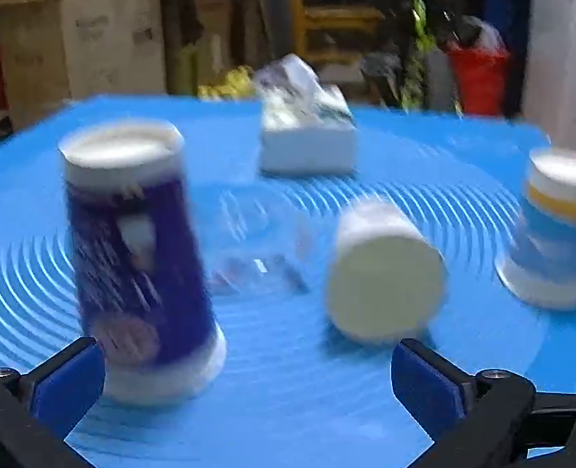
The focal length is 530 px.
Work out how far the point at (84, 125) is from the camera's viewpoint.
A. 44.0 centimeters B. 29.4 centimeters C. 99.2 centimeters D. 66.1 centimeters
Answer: D
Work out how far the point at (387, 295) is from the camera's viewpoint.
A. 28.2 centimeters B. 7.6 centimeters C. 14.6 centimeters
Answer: A
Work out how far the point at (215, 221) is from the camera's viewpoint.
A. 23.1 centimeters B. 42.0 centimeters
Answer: B
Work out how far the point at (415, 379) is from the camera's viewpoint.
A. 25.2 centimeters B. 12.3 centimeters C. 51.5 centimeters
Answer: B
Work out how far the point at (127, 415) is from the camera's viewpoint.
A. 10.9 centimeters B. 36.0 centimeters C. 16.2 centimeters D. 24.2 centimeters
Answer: D
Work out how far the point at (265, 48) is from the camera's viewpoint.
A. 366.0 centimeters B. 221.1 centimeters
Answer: B
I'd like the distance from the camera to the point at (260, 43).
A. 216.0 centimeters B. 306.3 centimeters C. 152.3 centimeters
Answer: A
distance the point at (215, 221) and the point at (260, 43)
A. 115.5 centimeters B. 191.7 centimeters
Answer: B
